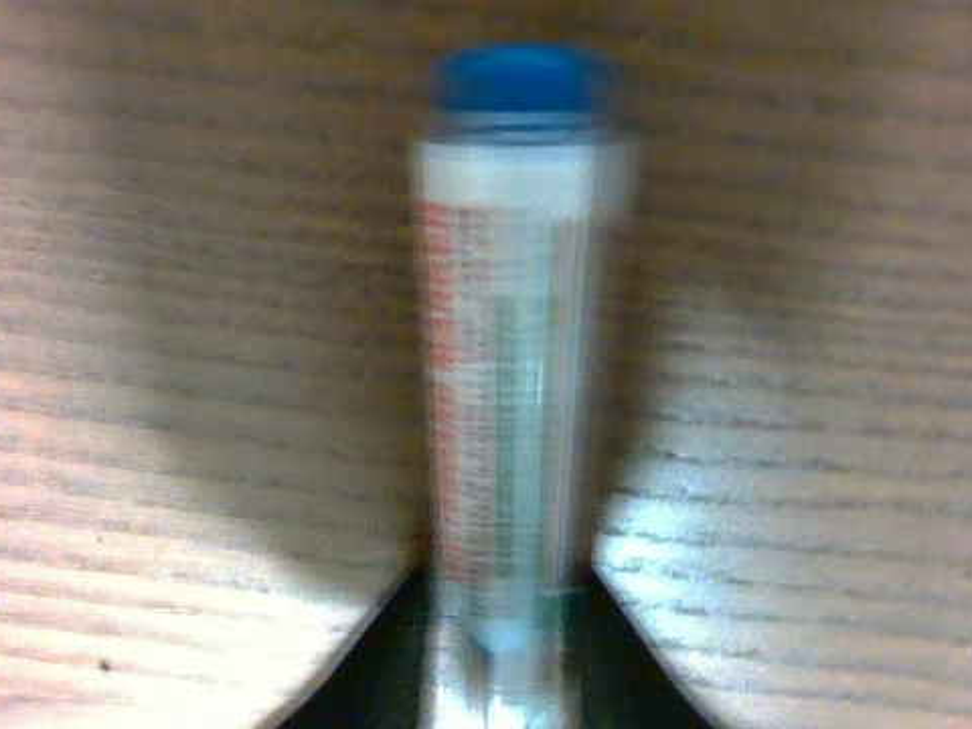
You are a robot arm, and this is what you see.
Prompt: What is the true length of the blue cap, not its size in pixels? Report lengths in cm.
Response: 1.8 cm

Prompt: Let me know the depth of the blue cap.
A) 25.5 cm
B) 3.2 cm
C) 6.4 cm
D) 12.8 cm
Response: C

